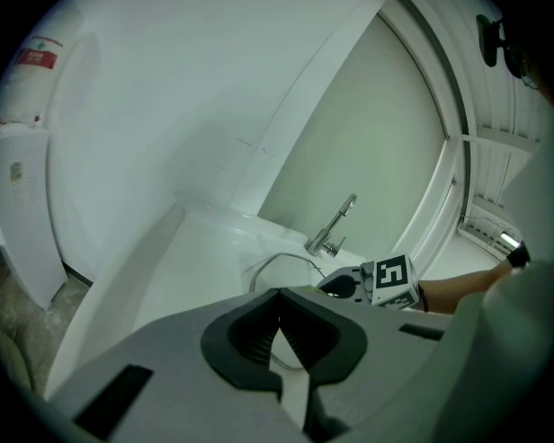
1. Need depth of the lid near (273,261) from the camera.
38.8 cm.
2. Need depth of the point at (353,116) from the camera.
52.8 cm.
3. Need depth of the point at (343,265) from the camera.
61.5 cm.
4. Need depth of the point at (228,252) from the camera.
32.2 cm.
